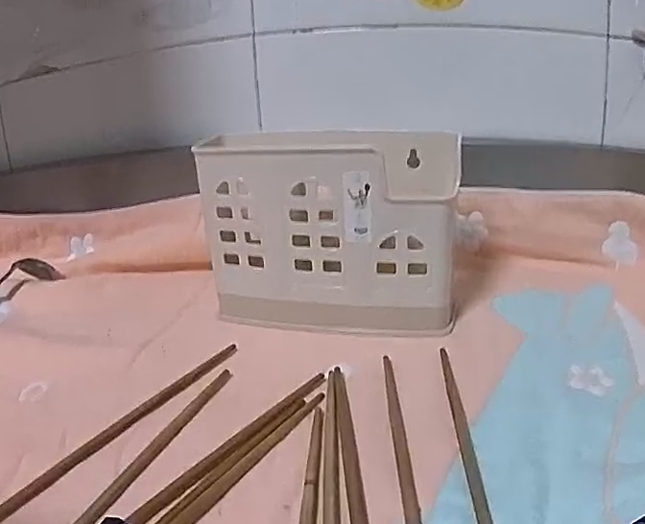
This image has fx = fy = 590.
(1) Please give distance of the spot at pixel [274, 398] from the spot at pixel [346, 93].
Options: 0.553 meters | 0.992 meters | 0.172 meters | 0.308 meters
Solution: 0.308 meters
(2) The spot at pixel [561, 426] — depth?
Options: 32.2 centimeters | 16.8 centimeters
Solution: 32.2 centimeters
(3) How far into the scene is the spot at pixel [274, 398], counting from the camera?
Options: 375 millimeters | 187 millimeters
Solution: 375 millimeters
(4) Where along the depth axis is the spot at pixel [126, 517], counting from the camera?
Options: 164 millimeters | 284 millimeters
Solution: 284 millimeters
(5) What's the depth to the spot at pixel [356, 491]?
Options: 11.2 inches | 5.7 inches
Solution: 11.2 inches
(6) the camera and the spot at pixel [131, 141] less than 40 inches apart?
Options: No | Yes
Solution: Yes
